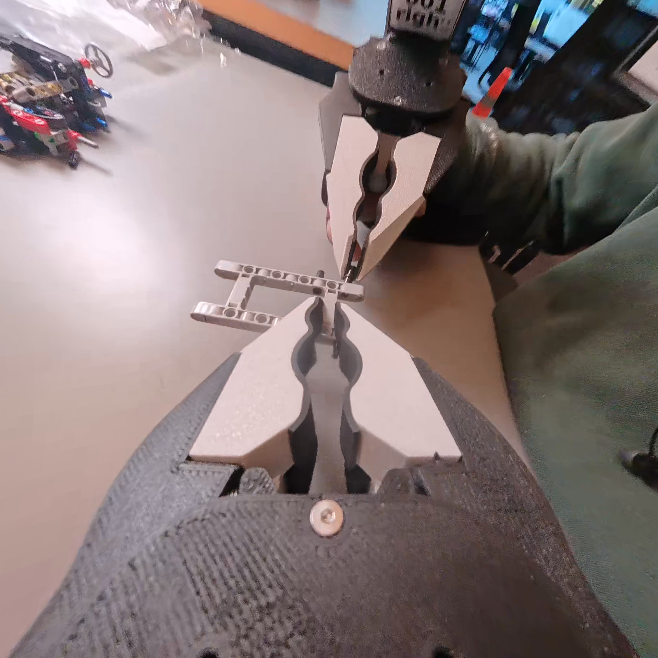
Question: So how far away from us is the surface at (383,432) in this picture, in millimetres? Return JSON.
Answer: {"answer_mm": 70}

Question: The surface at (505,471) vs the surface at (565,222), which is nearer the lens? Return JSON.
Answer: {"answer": "surface at (505,471)"}

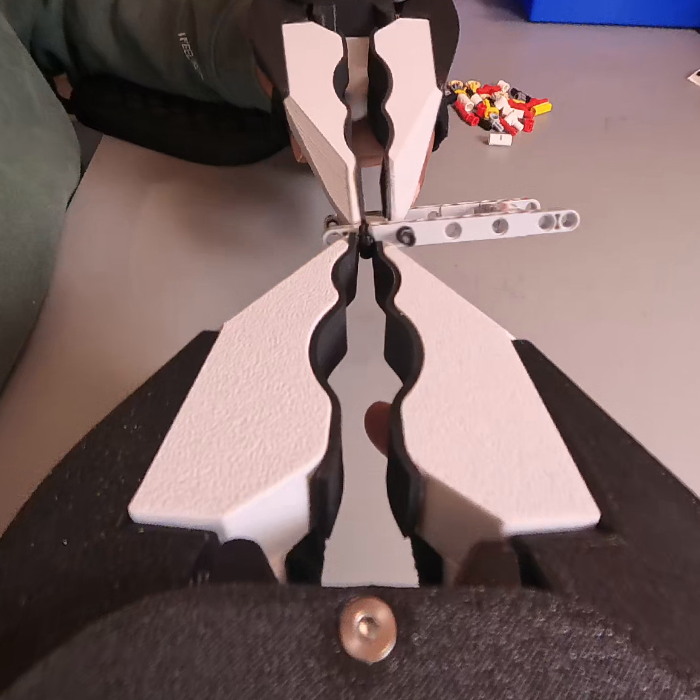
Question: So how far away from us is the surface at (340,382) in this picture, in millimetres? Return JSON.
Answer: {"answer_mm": 235}

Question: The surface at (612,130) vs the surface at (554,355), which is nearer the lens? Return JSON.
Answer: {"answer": "surface at (554,355)"}

